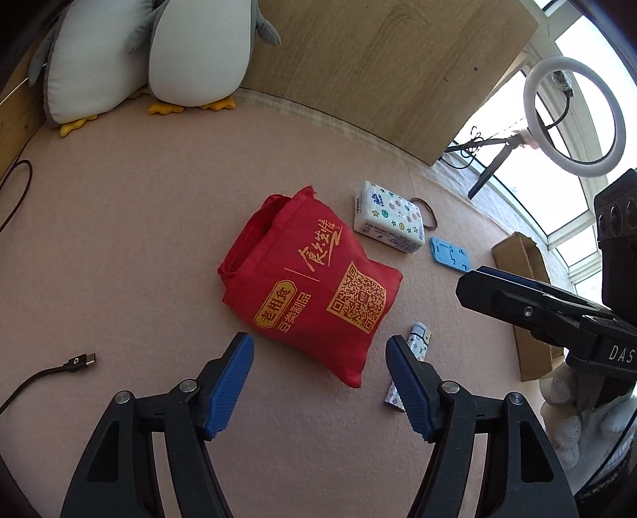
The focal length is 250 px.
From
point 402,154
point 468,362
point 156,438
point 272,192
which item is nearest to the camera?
point 156,438

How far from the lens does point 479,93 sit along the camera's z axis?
25.8 cm

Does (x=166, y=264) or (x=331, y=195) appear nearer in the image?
(x=166, y=264)

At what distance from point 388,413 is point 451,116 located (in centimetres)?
42.7

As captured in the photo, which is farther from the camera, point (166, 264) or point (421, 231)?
point (421, 231)

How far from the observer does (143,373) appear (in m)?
0.11

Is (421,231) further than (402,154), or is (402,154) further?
(402,154)

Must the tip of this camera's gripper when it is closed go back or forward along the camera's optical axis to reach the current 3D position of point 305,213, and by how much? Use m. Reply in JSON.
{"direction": "forward", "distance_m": 0.027}

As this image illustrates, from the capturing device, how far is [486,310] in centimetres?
10.0

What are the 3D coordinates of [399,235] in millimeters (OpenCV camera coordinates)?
(77, -35, 226)

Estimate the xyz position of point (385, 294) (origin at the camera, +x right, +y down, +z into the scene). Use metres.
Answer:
(0.045, 0.016, 0.162)

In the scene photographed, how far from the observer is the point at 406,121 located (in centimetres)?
32.2

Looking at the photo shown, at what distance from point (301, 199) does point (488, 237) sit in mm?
402

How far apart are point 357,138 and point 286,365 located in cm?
31.5

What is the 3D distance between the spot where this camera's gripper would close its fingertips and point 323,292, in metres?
0.03

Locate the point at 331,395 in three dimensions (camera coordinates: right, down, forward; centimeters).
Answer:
(0.8, 8.9, 16.0)

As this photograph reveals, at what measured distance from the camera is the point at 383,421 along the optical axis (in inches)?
6.54

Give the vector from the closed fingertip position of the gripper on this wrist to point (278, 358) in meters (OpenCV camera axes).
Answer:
(-0.028, 0.024, 0.026)

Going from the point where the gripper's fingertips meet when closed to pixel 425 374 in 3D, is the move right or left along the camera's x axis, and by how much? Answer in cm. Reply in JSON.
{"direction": "right", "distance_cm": 4.0}

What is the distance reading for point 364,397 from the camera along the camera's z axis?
6.66 inches

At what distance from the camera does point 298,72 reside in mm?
257

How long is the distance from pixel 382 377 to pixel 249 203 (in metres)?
0.18

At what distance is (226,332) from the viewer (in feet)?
0.49

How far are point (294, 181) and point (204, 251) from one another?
4.43 inches

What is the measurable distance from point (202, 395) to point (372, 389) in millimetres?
142

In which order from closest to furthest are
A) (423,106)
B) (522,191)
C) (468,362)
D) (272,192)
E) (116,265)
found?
(116,265) → (272,192) → (468,362) → (423,106) → (522,191)

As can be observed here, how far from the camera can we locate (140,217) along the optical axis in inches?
5.85
